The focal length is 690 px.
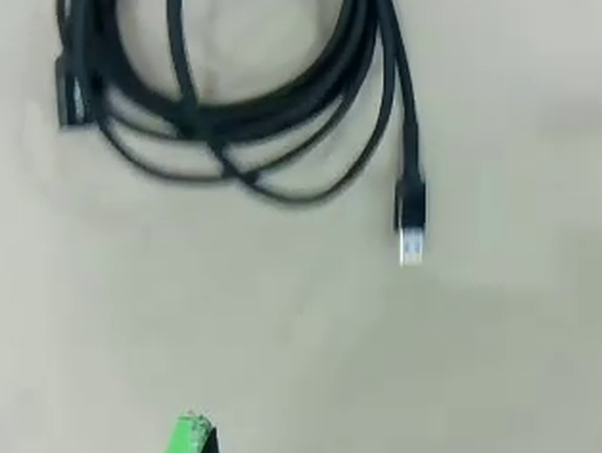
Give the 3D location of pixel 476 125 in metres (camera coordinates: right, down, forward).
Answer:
(0.073, -0.043, 0.284)

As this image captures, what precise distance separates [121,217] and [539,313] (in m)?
0.19

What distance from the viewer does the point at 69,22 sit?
0.840 feet

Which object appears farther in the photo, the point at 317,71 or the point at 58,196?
the point at 58,196

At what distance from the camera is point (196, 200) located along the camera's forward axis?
0.29 m

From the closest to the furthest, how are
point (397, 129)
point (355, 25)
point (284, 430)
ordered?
1. point (355, 25)
2. point (397, 129)
3. point (284, 430)

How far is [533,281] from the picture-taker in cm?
29.9

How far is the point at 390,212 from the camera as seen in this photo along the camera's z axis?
29.2 centimetres

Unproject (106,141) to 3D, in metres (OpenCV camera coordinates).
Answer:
(-0.082, -0.036, 0.284)

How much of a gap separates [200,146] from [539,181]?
0.478 feet

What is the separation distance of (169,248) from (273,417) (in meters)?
0.09

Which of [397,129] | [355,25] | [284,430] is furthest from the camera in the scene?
[284,430]

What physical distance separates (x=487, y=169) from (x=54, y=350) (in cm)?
20.9

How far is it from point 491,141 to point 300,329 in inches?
4.57

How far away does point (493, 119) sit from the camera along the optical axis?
0.931ft

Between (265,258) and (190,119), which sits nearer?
(190,119)

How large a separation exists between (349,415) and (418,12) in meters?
0.18

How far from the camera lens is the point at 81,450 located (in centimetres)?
31.4

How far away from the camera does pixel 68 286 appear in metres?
0.30

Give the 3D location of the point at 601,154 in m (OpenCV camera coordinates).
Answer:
(0.132, -0.033, 0.287)

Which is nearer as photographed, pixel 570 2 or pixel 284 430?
pixel 570 2

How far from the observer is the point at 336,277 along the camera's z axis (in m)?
0.30

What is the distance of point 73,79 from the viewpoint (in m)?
0.27
